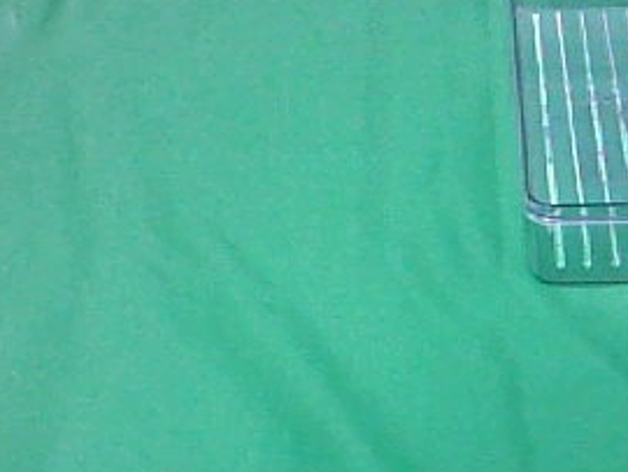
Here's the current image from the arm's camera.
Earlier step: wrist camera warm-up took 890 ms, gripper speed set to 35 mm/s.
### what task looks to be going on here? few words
Unclear, no action visible

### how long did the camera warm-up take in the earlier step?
The camera warm-up took 890 ms.

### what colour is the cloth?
Green

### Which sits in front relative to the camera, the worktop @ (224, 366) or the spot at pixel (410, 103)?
the worktop @ (224, 366)

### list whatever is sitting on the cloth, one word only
Box

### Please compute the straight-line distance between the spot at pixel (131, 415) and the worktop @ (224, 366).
0.038 m

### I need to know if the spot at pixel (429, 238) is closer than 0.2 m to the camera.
no

